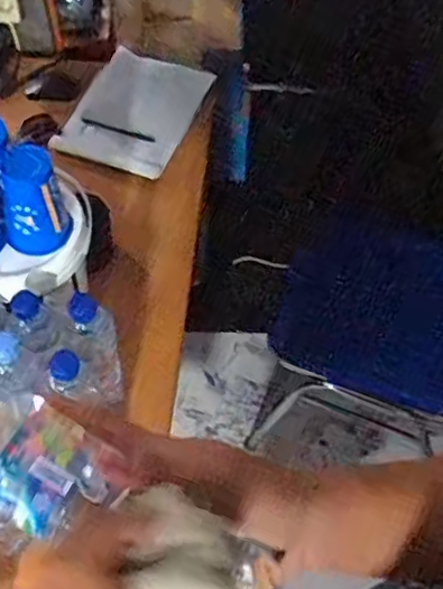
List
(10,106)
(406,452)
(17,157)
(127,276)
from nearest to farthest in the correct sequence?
(17,157)
(127,276)
(10,106)
(406,452)

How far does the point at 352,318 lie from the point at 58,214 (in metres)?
0.850

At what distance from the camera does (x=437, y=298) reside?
139.6 cm

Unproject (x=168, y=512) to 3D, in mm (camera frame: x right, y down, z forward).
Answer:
(-24, 98, 292)

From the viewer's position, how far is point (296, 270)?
1.509 meters

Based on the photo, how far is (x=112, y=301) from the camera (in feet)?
3.629

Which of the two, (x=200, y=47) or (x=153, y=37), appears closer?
(x=153, y=37)

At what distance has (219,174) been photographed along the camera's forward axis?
230.7 centimetres

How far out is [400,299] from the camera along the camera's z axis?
1.439 meters

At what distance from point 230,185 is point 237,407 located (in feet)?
2.696

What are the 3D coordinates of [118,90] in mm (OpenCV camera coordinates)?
(-221, -430, 1416)

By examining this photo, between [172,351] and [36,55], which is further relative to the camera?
[36,55]

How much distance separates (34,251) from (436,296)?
34.37 inches

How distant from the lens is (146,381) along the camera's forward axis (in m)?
1.088

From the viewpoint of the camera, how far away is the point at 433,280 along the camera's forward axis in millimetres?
1394

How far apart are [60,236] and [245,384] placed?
3.805 feet

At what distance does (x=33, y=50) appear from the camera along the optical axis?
1.548 meters

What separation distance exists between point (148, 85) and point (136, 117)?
87 millimetres

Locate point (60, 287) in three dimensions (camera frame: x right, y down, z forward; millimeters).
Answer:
(-216, -9, 871)

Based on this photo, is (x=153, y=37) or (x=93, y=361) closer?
(x=93, y=361)

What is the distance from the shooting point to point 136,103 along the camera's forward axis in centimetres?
143.1

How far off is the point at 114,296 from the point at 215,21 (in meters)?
1.385

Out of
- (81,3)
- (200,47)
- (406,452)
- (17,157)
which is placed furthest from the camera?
(200,47)
